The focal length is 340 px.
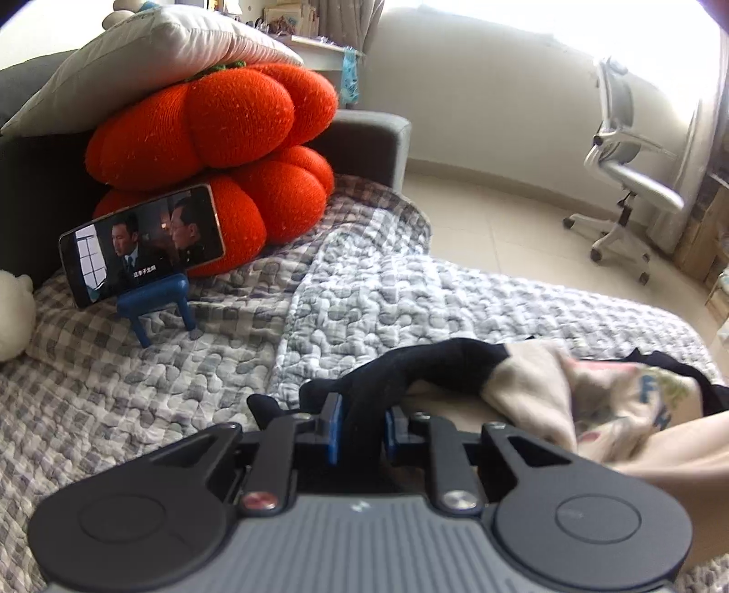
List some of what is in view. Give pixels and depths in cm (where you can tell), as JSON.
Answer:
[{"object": "small blue stand", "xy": [157, 306], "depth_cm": 27.8}, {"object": "round orange knitted cushions", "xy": [214, 128], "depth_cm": 28.3}, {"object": "black ribbed cuff", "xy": [365, 397]}, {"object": "quilted bedspread", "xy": [410, 292], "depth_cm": 33.2}, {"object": "white office chair", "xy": [629, 174], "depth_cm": 107.6}, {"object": "phone", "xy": [141, 244], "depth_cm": 26.6}]

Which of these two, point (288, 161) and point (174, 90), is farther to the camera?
point (288, 161)

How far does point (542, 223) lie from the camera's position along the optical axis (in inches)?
61.77

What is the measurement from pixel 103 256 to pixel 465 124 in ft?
6.589

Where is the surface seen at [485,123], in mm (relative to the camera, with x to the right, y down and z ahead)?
(743, -1163, 1658)

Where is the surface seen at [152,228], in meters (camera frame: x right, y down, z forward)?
(-0.193, -0.087, 0.268)

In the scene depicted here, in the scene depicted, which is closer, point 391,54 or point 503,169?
point 391,54

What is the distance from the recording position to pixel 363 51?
59.02 inches

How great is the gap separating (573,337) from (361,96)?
1947mm

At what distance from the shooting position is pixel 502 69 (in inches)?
55.64

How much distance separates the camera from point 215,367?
0.280 metres

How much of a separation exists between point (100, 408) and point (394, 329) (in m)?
0.281

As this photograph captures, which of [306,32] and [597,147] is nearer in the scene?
[597,147]

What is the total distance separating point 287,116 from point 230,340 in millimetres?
249

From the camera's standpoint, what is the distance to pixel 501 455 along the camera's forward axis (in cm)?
7.6

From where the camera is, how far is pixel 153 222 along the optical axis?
0.875ft

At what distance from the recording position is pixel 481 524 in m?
0.053

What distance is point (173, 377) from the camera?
0.269 m
